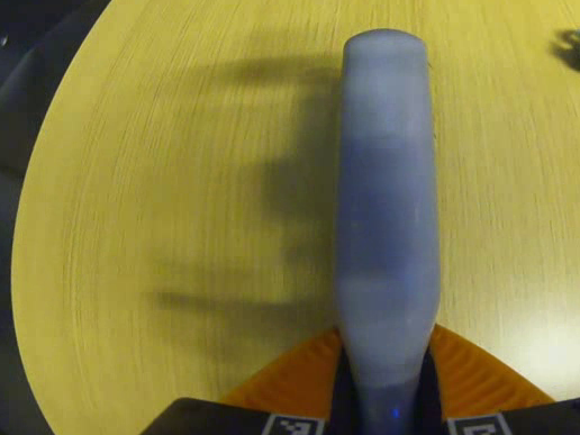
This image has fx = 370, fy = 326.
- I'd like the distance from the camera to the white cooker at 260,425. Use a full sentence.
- I can't tell, because I don't see any white cooker.
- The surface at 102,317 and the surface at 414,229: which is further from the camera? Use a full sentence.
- Comparing how far the surface at 102,317 and the surface at 414,229 are from the camera, the farther is the surface at 102,317.
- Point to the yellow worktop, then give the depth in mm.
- 195,180, 202 millimeters
